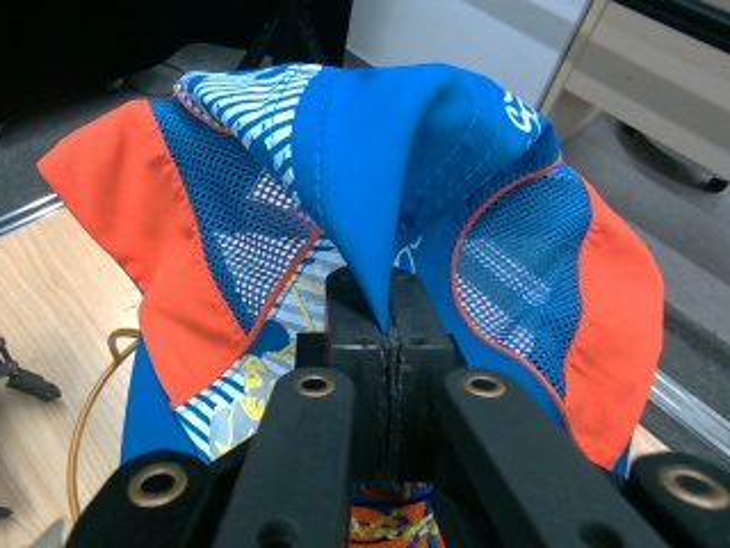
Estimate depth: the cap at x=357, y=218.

0.3 feet.

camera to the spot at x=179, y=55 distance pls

5.5 feet.

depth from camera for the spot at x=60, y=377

1.4 feet.

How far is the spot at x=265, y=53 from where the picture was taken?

5.1 feet.

